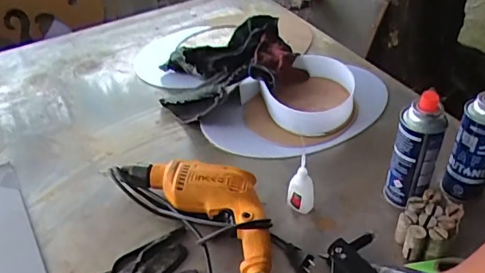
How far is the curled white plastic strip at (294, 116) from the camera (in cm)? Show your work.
Endpoints: (259, 86), (355, 86)
True span ≈ 19.6 cm
Span in the image = 355 - 259 = 96 px
Focal length ≈ 490 px
Distance = focal length × true span / span in the image = 490 × 19.6 / 96 = 100.0 cm
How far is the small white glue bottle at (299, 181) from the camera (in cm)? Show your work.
Endpoints: (303, 153), (303, 214)
True span ≈ 9.7 cm
Span in the image = 214 - 153 = 61 px
Distance = focal length × true span / span in the image = 490 × 9.7 / 61 = 77.9 cm
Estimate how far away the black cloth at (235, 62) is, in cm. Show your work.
Endpoints: (159, 100), (310, 43)
True span ≈ 34.6 cm
Span in the image = √((310 - 159)² + (100 - 43)²) = 161 px
Distance = focal length × true span / span in the image = 490 × 34.6 / 161 = 105.3 cm
